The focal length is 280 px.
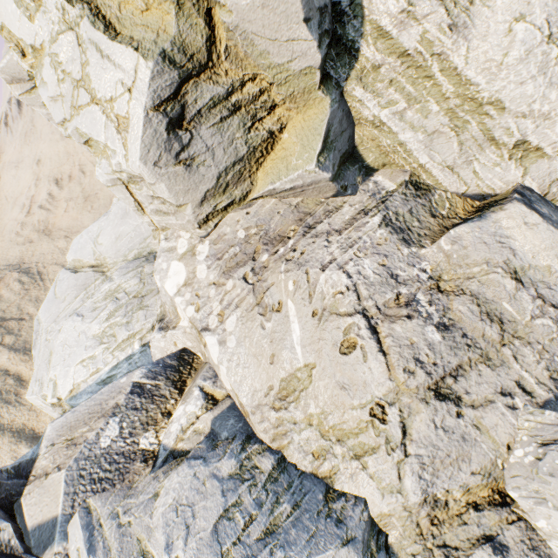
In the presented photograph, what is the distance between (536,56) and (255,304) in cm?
800

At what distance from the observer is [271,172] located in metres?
8.03

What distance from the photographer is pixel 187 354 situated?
807 cm

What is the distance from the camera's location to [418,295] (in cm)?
679

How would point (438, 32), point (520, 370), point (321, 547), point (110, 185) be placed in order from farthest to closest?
point (110, 185) → point (520, 370) → point (438, 32) → point (321, 547)

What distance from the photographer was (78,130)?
23.8 ft

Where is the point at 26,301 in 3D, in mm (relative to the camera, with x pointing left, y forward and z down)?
(17415, 19250, 1534)

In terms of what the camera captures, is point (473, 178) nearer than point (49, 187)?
Yes

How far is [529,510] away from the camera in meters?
5.25

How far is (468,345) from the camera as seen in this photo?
6457mm

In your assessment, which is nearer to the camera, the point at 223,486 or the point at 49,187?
the point at 223,486

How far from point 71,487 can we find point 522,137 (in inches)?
530

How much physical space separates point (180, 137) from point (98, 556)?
909cm

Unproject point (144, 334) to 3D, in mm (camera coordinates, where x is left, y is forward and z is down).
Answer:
(5371, 11125, 2208)

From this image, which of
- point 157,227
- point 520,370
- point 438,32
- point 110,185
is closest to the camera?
point 438,32

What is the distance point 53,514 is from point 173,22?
1122cm

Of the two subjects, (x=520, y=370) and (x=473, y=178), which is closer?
(x=520, y=370)

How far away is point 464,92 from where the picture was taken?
6418mm

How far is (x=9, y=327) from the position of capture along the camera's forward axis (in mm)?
17719

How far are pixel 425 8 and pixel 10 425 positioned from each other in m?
21.5

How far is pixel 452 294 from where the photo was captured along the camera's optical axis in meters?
6.84

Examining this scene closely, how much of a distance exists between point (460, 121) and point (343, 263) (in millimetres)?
4452

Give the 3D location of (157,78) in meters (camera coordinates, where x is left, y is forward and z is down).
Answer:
(2.61, 6.00, -4.30)
